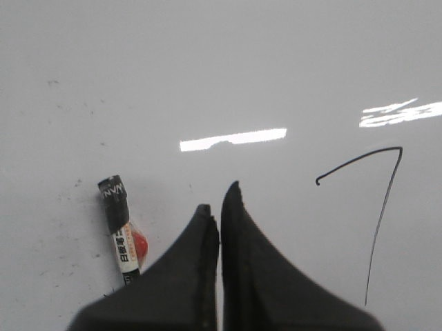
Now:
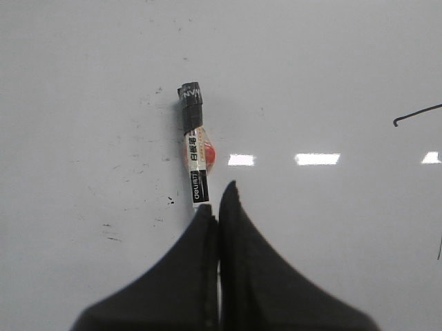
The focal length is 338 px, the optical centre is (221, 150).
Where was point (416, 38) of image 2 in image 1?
[330, 95]
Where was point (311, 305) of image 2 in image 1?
on the gripper
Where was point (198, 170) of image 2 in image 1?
[130, 271]
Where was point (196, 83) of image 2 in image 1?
[117, 178]
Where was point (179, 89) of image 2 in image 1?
[99, 185]
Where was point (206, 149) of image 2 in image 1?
[136, 243]
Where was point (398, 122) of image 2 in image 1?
[319, 180]
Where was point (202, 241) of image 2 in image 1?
on the gripper
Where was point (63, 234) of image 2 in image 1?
out of view
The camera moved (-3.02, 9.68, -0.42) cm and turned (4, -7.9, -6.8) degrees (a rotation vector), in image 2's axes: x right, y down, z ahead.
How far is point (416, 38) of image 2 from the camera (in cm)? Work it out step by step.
In image 1: (330, 95)
Lens distortion: small
Corrected for the turn = (330, 95) rotated by (-4, 7.9, 6.8) degrees = (388, 133)
Parallax in y = 133 − 38 = 95 px
Pixels from centre = 133 − 150 = -17 px
Depth = (focal length × move down − pixels from centre × move ahead) ÷ parallax = (338 × 9.68 − (-17) × (-0.42)) ÷ 95 = (3271.84 − 7.14) ÷ 95 = 3264.7 ÷ 95 = 34.4 cm
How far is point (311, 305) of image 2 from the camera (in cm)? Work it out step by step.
In image 1: it moves with the camera, so can't triangulate
Depth by eye ≈ 6.2 cm
